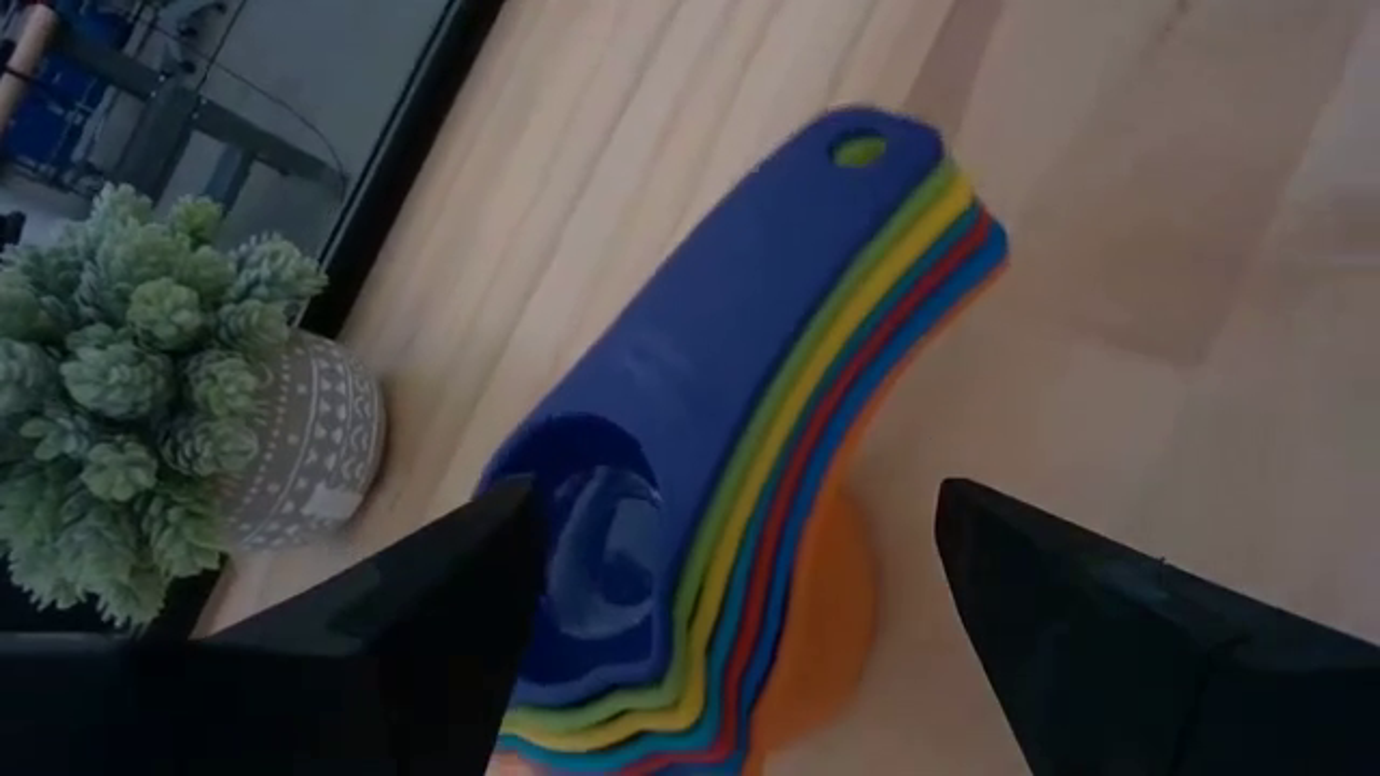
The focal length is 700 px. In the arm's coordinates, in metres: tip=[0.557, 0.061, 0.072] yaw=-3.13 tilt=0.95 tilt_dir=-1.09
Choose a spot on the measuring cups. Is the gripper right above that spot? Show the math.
Measuring cups: pixel (712, 475)
Spot straight below the gripper: (784, 530)
Error right in the picture ≈ -0.007 m
Error up in the picture ≈ 0.007 m
Picture right, in the arm's axes = (cos(yaw), sin(yaw)) = (cos(-3.13), sin(-3.13)) = (-1.000, -0.012)
Picture up, in the arm's axes = (-sin(yaw), cos(yaw)) = (0.012, -1.000)
Move = error right × picture right + error up × picture up = -0.007 × (-1.000, -0.012) + 0.007 × (0.012, -1.000) = (0.007, -0.007) m
Target = tip + move = (0.557, 0.061) + (0.007, -0.007) = (0.564, 0.054) m
Distance to move = √(0.007² + (-0.007)²) = 0.010 m
Lined up (within 0.02 m)? 0.010 < 0.02, so yes
